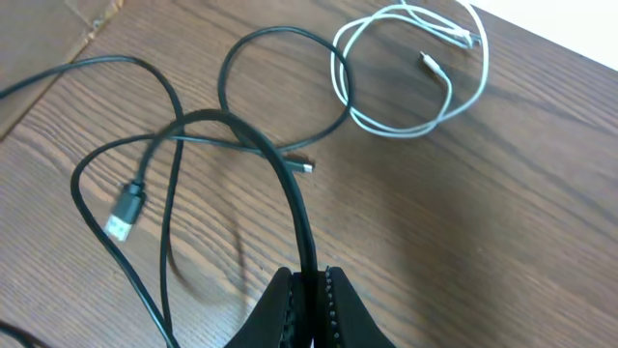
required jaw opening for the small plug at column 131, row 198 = 0.9 inches.
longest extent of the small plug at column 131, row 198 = 1.9 inches.
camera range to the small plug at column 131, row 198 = 10.6 inches.
